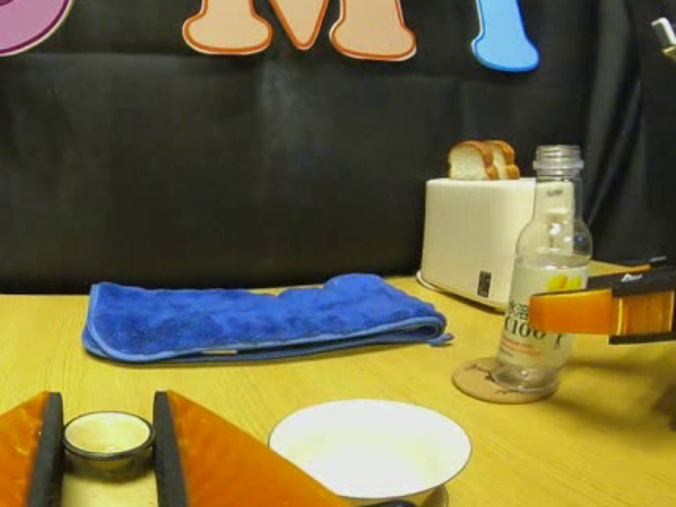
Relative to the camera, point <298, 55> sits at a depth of 61 cm.
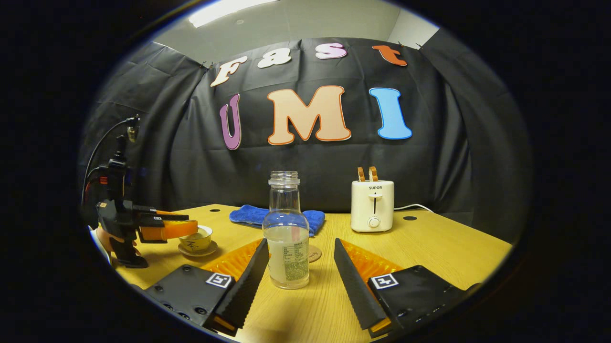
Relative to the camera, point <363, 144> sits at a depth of 59 cm.
